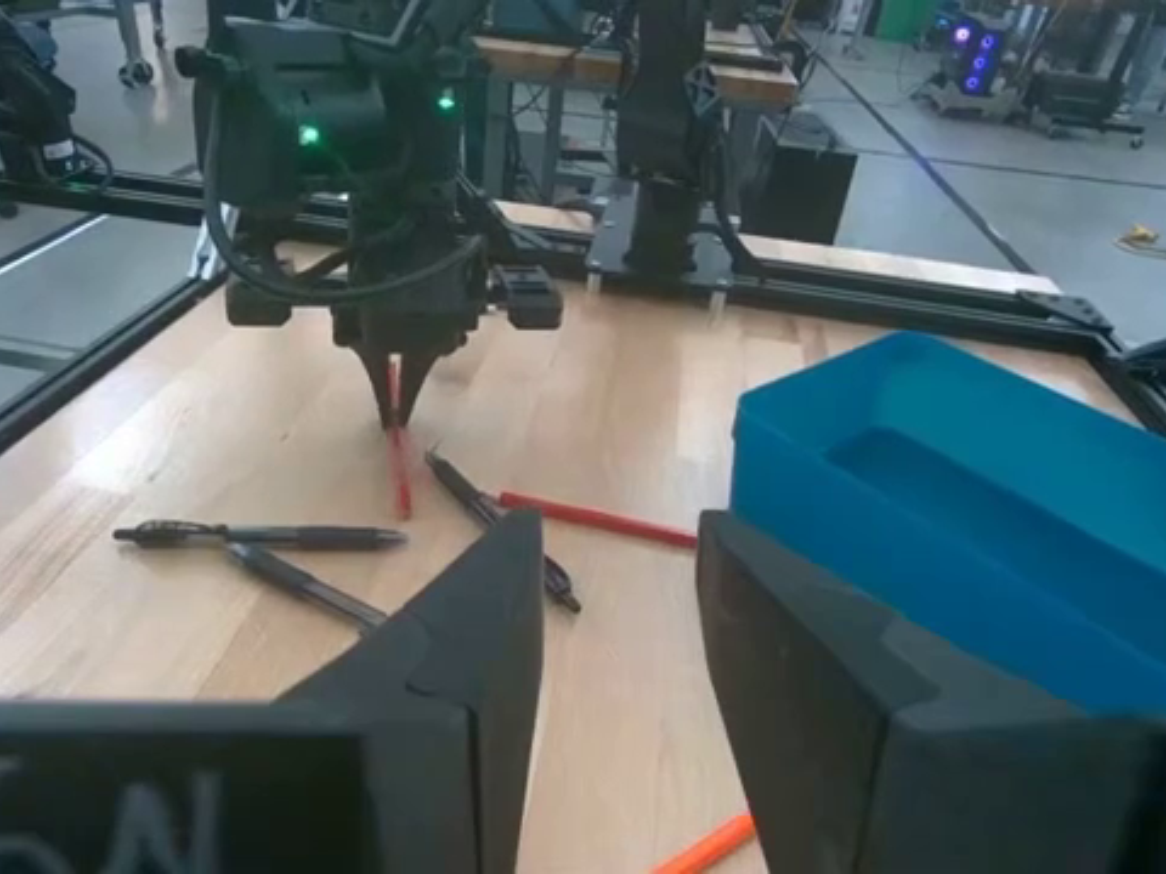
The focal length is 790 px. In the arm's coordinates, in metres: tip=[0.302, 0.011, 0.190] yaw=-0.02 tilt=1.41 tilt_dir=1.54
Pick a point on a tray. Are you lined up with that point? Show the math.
Tray: pixel (1028, 520)
Spot straight below the gripper: below the picture
Gap right in the picture ≈ 0.294 m
Gap up in the picture ≈ 0.290 m
Picture right, in the arm's axes = (cos(yaw), sin(yaw)) = (cos(-0.02), sin(-0.02)) = (1.000, -0.020)
Picture up, in the arm's axes = (-sin(yaw), cos(yaw)) = (0.020, 1.000)
Move = gap right × picture right + gap up × picture up = 0.294 × (1.000, -0.020) + 0.290 × (0.020, 1.000) = (0.300, 0.284) m
New position = tip + move = (0.302, 0.011) + (0.300, 0.284) = (0.602, 0.295) m
Distance to move = √(0.300² + 0.284²) = 0.413 m
Lined up (within 0.02 m)? 0.413 ≥ 0.02, so no
